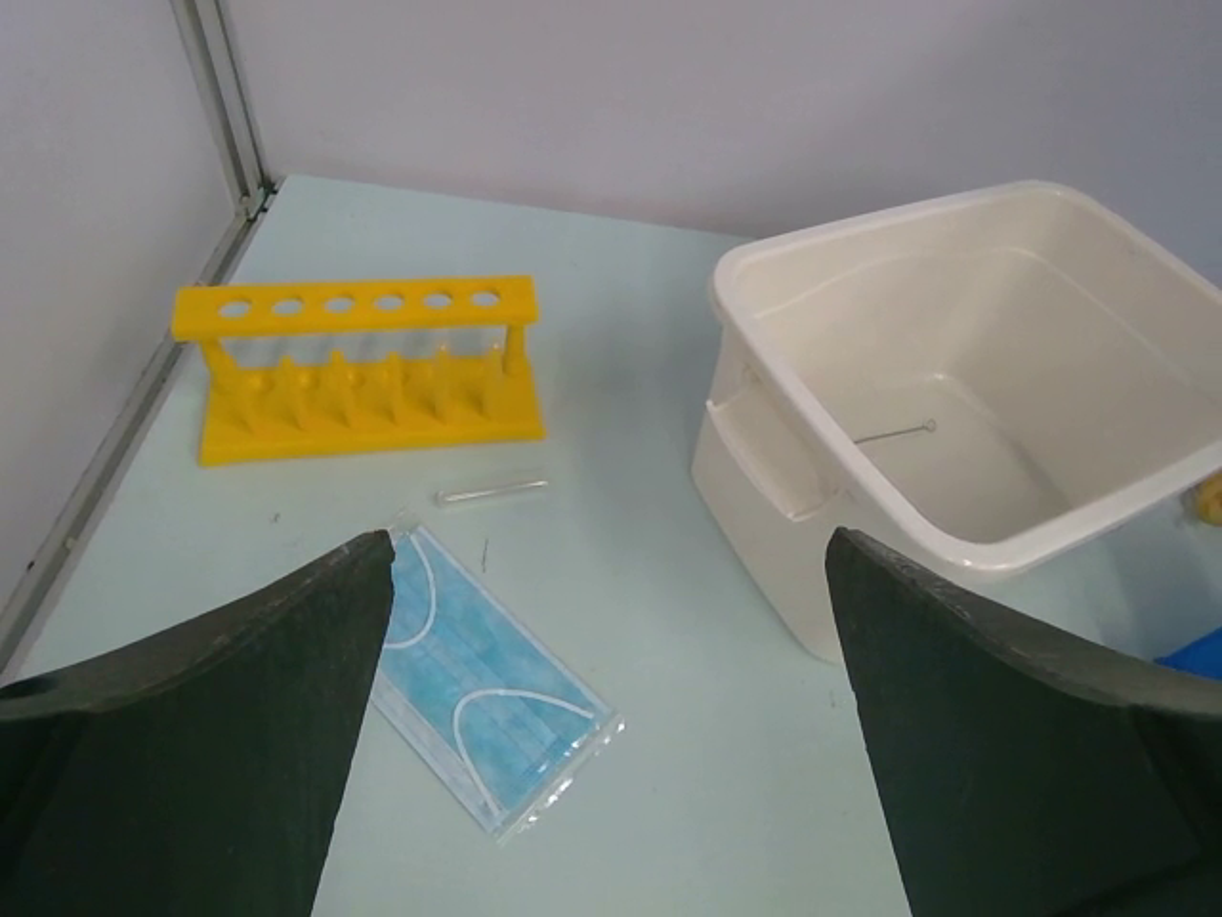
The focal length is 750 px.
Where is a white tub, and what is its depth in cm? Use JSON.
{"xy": [1012, 316], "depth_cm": 59.0}
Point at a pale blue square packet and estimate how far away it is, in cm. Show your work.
Pixel: (489, 707)
Endpoints: (407, 740), (519, 625)
Span in the image = √((519 − 407)² + (740 − 625)²) = 161 px
True span ≈ 9.2 cm
Distance from the camera = focal length × true span ÷ span in the image = 750 × 9.2 ÷ 161 = 42.9 cm
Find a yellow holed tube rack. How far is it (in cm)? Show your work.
Pixel: (291, 409)
Endpoints: (210, 375), (526, 355)
Span in the image = √((526 − 210)² + (375 − 355)²) = 317 px
True span ≈ 21.7 cm
Distance from the camera = focal length × true span ÷ span in the image = 750 × 21.7 ÷ 317 = 51.3 cm
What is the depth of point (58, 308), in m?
0.490
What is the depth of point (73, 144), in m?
0.484
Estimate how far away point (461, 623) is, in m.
0.462
